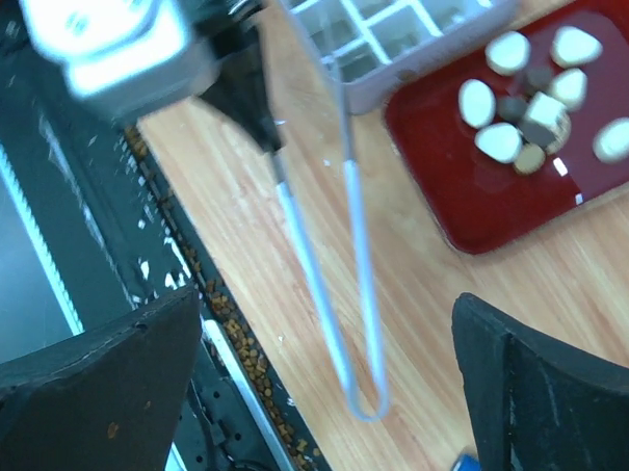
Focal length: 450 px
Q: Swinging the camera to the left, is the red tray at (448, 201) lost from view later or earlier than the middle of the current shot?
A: Earlier.
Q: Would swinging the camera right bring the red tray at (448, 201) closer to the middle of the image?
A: Yes.
